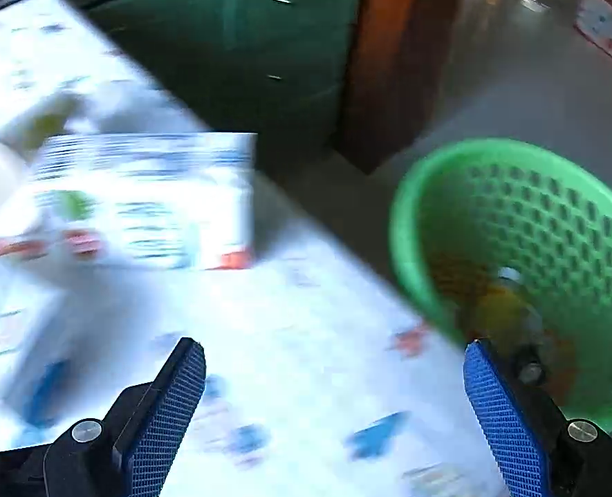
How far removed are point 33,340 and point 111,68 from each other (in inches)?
11.54

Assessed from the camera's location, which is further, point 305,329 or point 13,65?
point 13,65

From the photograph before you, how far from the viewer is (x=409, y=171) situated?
144.0cm

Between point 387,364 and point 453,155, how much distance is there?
0.21m

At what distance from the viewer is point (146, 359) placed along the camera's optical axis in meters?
0.20

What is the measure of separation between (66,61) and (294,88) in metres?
0.79

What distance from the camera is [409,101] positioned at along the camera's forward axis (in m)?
1.28

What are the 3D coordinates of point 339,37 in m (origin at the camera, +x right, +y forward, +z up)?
(0.084, 1.040, 0.562)

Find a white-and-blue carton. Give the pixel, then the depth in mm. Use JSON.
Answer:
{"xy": [144, 201], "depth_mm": 188}

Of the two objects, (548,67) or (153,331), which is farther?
(548,67)

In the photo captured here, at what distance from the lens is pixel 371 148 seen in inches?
52.08

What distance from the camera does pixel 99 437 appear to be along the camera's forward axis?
7.2cm

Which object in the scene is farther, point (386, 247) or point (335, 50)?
point (386, 247)

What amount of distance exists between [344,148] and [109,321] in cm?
126.6

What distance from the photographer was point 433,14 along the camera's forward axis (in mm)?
1015

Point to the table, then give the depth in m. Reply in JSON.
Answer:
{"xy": [303, 465], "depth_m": 0.178}

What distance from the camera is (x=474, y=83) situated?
1910 millimetres

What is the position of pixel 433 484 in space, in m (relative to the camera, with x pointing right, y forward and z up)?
(0.059, 0.175, -0.113)

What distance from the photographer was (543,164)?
36.2 cm
